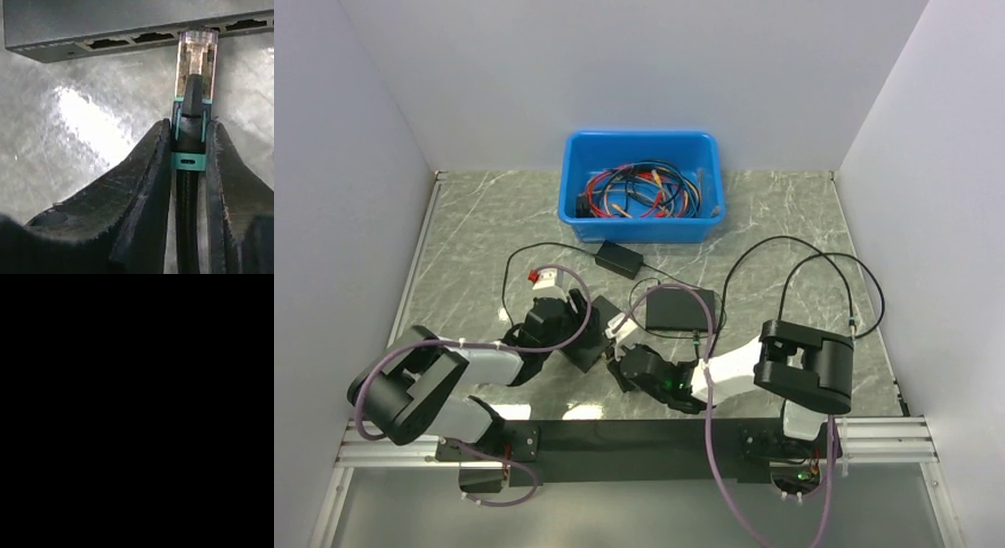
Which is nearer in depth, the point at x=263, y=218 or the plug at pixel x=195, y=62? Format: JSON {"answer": "point at x=263, y=218"}
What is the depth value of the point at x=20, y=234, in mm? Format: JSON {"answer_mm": 43}
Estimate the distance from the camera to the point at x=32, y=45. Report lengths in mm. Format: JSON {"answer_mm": 144}
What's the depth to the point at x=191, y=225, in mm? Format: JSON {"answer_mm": 146}
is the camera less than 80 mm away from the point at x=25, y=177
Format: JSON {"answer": false}
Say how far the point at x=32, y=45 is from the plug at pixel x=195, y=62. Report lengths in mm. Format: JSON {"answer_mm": 50}
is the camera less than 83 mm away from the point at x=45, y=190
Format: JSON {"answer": false}
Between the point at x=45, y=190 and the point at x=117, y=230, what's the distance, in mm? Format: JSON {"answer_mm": 98}
